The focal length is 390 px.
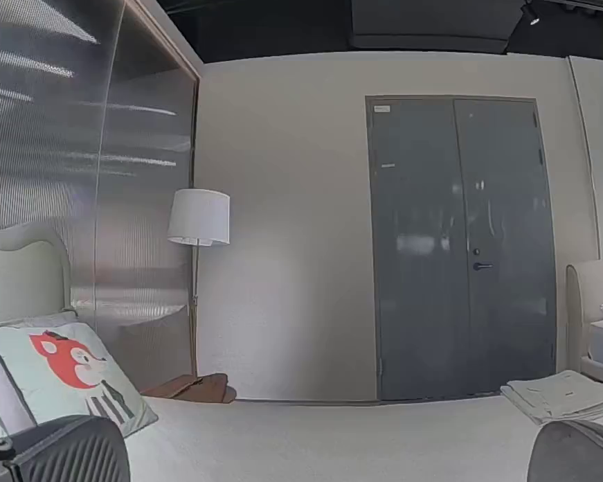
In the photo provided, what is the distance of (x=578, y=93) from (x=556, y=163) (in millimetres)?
746

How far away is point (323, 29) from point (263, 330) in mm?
2523

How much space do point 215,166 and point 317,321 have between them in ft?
4.712

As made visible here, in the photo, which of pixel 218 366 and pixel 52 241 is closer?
pixel 52 241

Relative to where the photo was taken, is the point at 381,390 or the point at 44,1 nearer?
the point at 44,1

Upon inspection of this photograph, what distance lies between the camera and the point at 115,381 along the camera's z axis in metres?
1.039

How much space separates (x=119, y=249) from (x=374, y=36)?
7.952 ft

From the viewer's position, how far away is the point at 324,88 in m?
3.001

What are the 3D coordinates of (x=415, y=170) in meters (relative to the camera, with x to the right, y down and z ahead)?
(0.857, -0.538, 2.851)

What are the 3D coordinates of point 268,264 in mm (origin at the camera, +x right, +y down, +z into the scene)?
(-247, 177, 2911)

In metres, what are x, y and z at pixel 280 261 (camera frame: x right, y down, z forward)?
(-0.159, 0.151, 2.904)

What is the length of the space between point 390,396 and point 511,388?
1.720m

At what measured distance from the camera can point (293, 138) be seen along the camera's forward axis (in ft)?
9.814

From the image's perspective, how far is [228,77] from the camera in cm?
312.5

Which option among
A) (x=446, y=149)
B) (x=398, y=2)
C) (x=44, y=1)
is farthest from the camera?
(x=446, y=149)

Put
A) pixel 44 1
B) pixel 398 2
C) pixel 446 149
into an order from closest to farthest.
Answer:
pixel 44 1 < pixel 398 2 < pixel 446 149

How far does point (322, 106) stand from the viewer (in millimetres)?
2988

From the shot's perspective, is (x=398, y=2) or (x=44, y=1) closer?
(x=44, y=1)

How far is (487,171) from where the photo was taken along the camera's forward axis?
9.108ft

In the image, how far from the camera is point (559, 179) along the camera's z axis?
2683 mm

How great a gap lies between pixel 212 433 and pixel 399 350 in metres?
1.984

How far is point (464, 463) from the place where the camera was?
2.452 ft

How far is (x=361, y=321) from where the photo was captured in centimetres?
279.6
